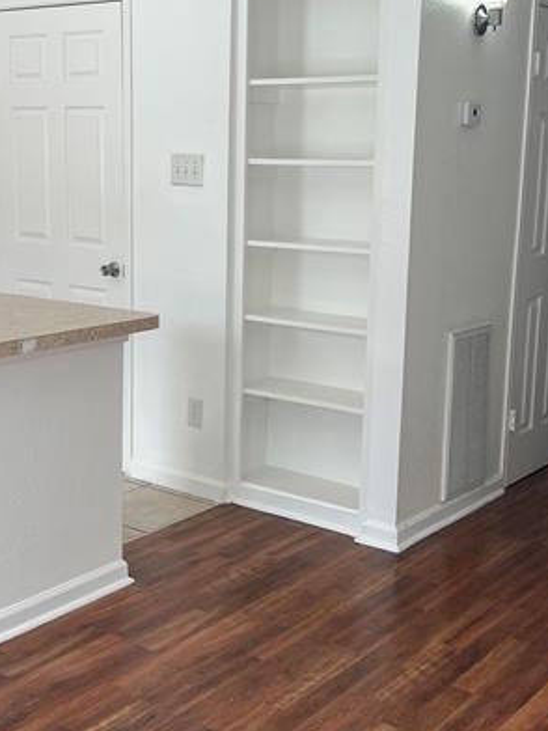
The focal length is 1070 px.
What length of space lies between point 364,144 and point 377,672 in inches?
82.0

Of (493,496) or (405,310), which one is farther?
(493,496)

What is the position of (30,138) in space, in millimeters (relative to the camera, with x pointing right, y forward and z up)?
(-1114, 4827, 1038)

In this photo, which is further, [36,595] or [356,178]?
[356,178]

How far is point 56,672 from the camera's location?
3.03 meters

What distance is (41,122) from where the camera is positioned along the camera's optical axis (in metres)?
4.76

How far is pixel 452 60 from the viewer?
384 centimetres

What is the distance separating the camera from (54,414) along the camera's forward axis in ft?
10.7

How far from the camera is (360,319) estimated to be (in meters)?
4.27

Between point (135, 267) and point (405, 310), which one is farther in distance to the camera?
point (135, 267)

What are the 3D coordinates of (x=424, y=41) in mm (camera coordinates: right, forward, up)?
(516, 3649, 1114)

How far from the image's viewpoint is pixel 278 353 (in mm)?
4561

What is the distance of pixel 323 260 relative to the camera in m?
4.40

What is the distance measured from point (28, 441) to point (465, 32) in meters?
2.16

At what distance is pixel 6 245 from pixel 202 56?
57.6 inches

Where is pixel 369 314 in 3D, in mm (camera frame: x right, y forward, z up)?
(352, 3924, 190)

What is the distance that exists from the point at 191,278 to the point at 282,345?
0.49 meters

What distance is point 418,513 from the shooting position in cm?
412

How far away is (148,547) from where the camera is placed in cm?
395

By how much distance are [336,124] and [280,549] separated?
169 centimetres

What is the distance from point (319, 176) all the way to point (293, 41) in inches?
21.9
